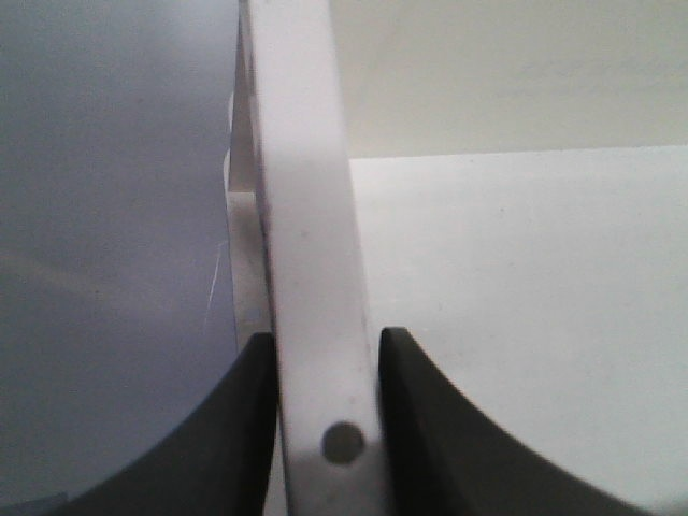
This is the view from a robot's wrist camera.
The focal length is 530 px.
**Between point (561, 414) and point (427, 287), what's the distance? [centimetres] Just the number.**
10.7

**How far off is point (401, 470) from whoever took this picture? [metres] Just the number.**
0.096

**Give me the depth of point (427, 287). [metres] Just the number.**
0.324

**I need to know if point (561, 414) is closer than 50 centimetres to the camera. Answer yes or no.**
yes

